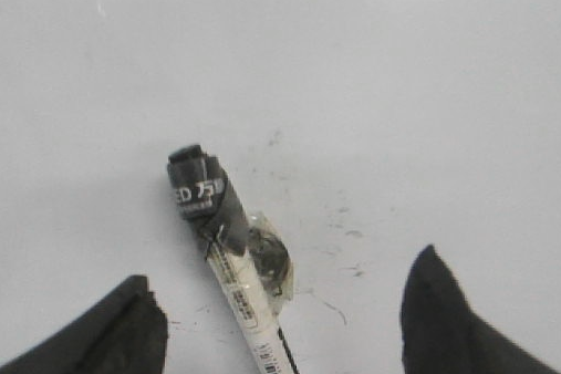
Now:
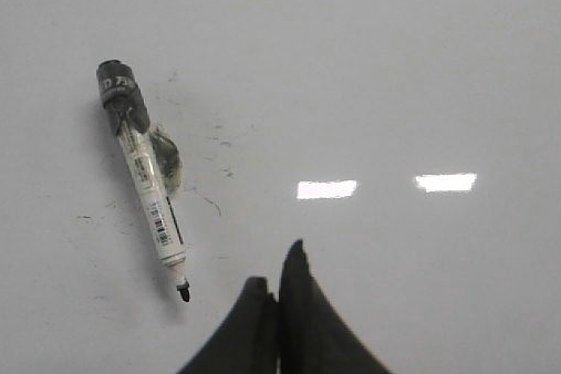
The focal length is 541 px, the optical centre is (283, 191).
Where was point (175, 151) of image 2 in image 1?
[284, 254]
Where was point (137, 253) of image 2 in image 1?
[241, 364]
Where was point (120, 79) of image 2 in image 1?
[202, 186]
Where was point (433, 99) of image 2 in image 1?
out of view
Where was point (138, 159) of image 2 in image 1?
[238, 292]
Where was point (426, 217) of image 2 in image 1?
out of view
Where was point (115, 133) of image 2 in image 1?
[202, 255]
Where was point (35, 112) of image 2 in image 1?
[89, 194]
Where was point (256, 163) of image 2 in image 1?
[398, 259]
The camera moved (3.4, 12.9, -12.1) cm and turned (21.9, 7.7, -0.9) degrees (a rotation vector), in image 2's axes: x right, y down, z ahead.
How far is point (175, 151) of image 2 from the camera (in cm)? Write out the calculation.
Same point in image 1: (284, 254)
Lens distortion: small
With the camera's turn undone = (284, 254) rotated by (-21.9, -7.7, 0.9) degrees = (202, 487)
Disparity in y = 487 - 151 = 336 px
Pixels from centre = 487 - 191 = 296 px
Depth = (focal length × move down - pixels from centre × move ahead) / disparity = (541 × 12.9 - 296 × (-12.1)) / 336 = (6978.9 - (-3581.6)) / 336 = 10560.5 / 336 = 31.4 cm
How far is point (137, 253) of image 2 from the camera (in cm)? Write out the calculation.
Same point in image 1: (241, 364)
Lens distortion: small
With the camera's turn undone = (241, 364) rotated by (-21.9, -7.7, 0.9) degrees = (141, 646)
Disparity in y = 646 - 253 = 393 px
Pixels from centre = 646 - 191 = 455 px
Depth = (focal length × move down - pixels from centre × move ahead) / disparity = (541 × 12.9 - 455 × (-12.1)) / 393 = (6978.9 - (-5505.5)) / 393 = 12484.4 / 393 = 31.8 cm
